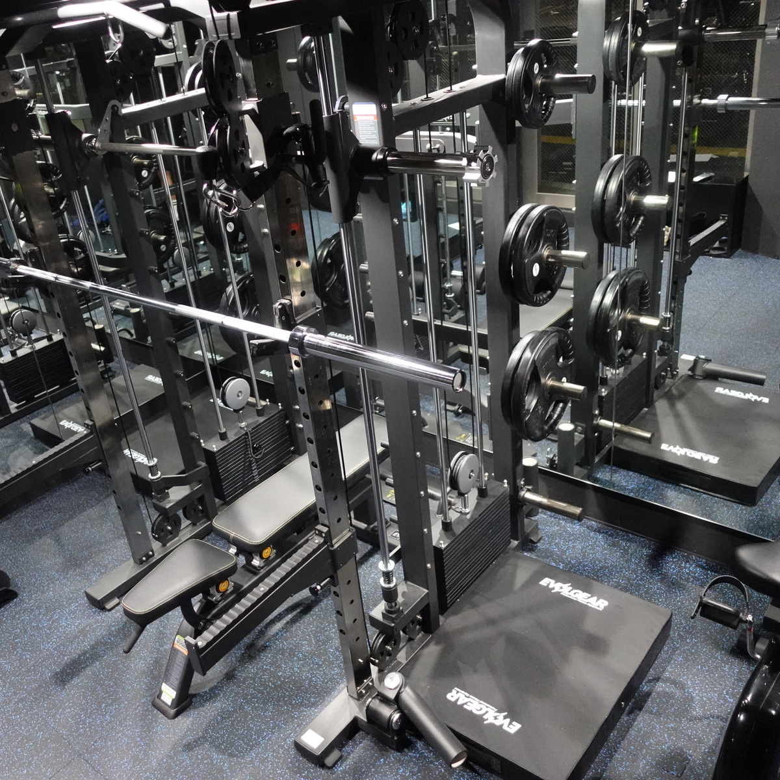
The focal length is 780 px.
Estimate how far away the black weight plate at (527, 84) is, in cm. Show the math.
Edge pixels: (536, 39), (536, 129)
Real size ≈ 25.4 cm
Apparent size = 129 - 39 = 90 px
Distance = focal length × real size / apparent size = 780 × 25.4 / 90 = 220.1 cm
